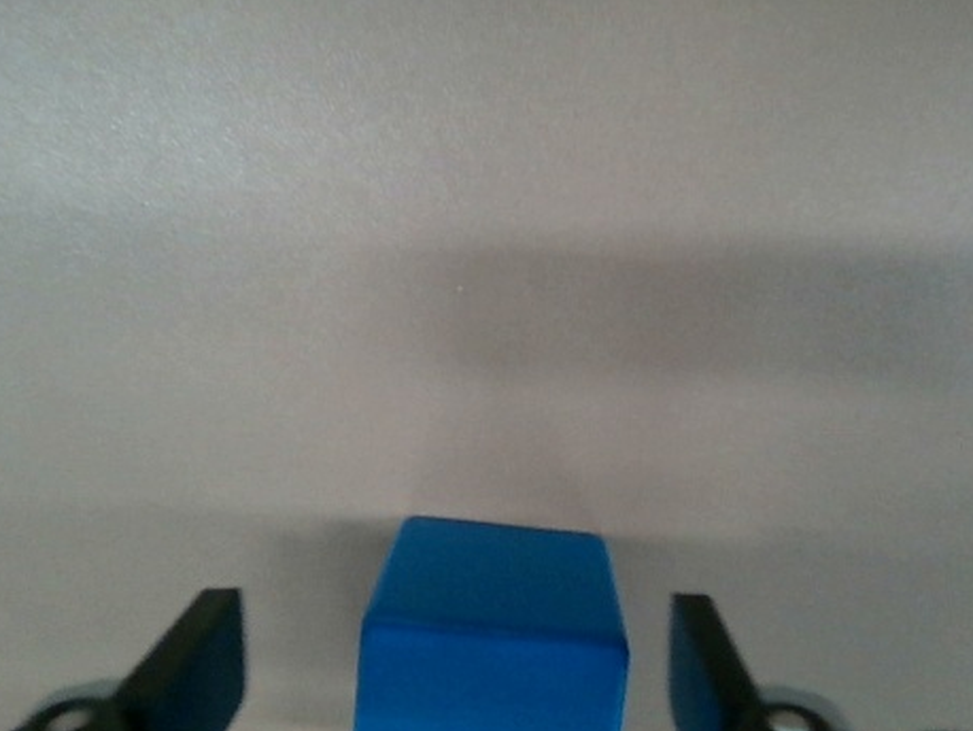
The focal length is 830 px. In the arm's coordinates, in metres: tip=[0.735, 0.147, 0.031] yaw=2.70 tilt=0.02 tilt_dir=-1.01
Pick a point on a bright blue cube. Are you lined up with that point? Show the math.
Bright blue cube: at (489, 678)
Going straight down, the gripper lands at: (465, 621)
Gap right in the picture ~ 0.005 m
Gap up in the picture ~ -0.006 m
Picture right, in the arm's axes = (cos(yaw), sin(yaw)) = (cos(2.70), sin(2.70)) = (-0.904, 0.427)
Picture up, in the arm's axes = (-sin(yaw), cos(yaw)) = (-0.427, -0.904)
Move = gap right * picture right + gap up * picture up = 0.005 * (-0.904, 0.427) + (-0.006) * (-0.427, -0.904) = (-0.002, 0.008) m
Target = tip + move = (0.735, 0.147) + (-0.002, 0.008) = (0.733, 0.155) m
Distance to move = sqrt((-0.002)**2 + 0.008**2) = 0.008 m
Lined up (within 0.02 m)? 0.008 < 0.02, so yes
